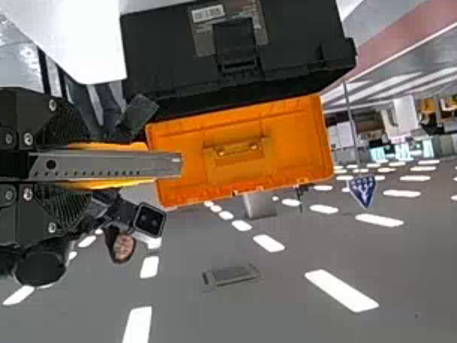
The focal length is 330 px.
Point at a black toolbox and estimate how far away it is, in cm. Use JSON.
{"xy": [227, 51], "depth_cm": 48.0}
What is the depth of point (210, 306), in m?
3.865
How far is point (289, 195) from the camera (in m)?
9.439
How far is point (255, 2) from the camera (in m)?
0.490
